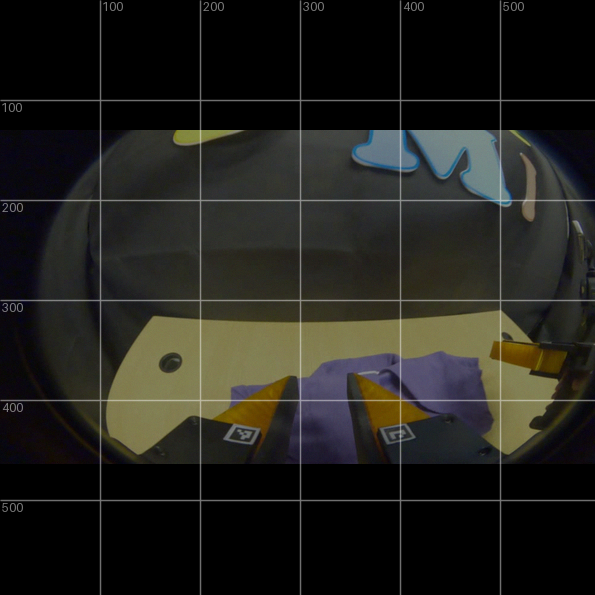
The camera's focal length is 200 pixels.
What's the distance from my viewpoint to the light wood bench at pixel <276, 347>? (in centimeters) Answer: 35.6 cm
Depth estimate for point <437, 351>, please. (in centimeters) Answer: 29.4 cm
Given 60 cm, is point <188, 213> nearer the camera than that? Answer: Yes
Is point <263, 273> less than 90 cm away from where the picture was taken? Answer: Yes
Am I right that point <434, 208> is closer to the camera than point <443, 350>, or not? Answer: Yes
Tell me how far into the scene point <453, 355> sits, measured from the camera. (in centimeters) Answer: 27.4 cm
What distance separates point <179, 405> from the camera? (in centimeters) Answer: 22.2 cm
